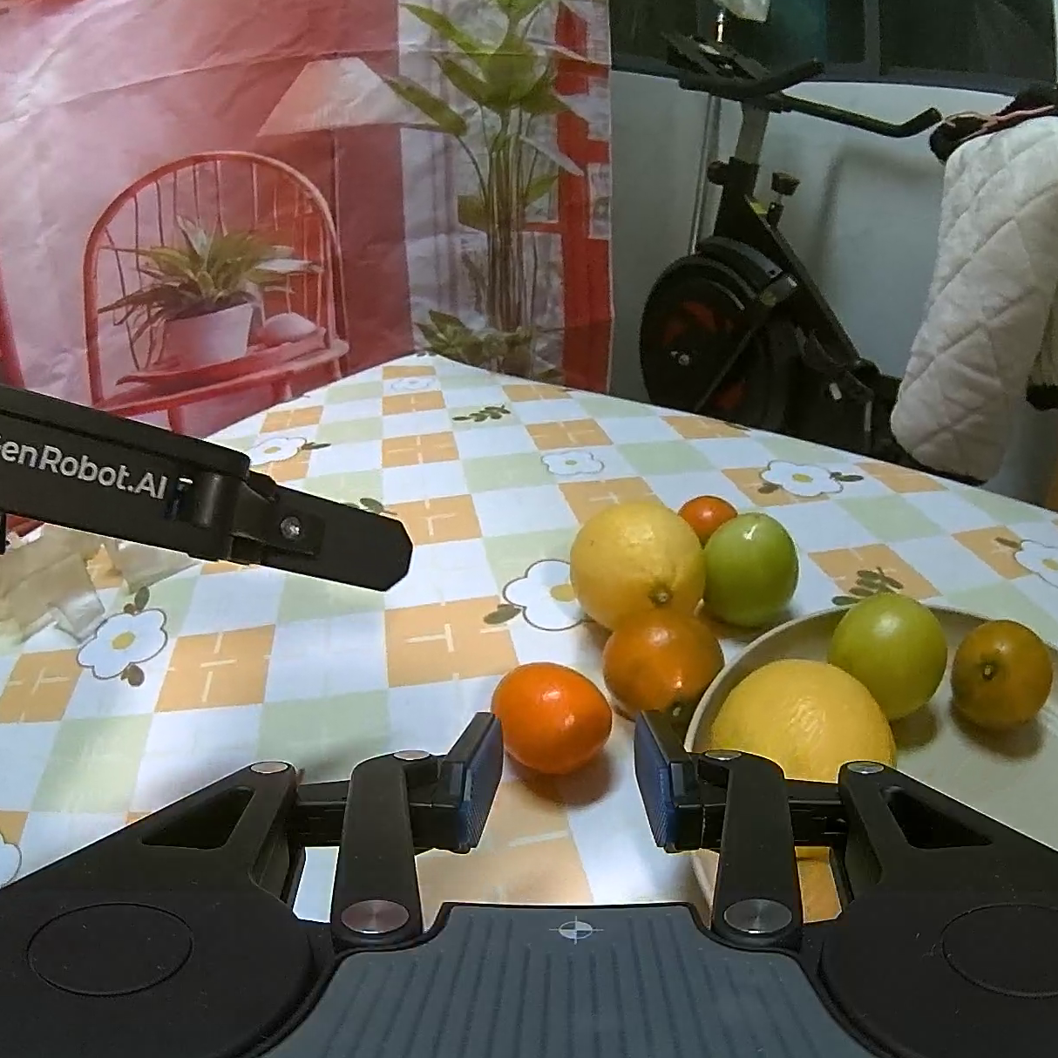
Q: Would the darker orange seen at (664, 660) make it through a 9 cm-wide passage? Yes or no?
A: Yes.
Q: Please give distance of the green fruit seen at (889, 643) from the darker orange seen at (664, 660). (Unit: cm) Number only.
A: 8.1
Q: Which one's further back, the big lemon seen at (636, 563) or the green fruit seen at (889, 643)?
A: big lemon
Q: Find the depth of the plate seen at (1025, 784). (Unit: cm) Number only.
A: 19.2
